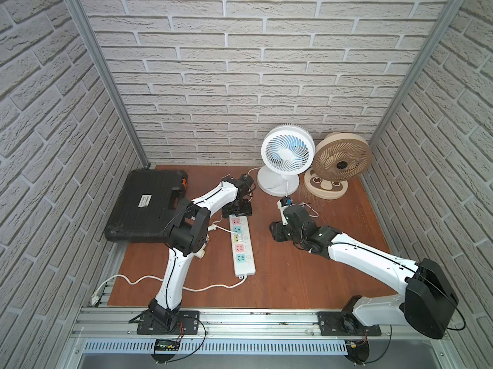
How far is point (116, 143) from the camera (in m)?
0.987
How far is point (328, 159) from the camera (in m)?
0.934
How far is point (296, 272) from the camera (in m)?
0.872
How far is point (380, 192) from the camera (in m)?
1.084
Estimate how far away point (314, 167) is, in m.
0.987
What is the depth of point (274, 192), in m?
1.079
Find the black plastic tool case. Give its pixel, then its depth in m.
(148, 201), 0.982 m
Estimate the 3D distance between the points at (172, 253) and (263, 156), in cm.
55.8
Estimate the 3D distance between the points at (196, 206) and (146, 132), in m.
0.690
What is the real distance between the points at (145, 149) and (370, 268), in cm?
112.7
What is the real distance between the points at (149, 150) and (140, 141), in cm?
6.8
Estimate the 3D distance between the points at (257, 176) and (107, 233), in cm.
70.8
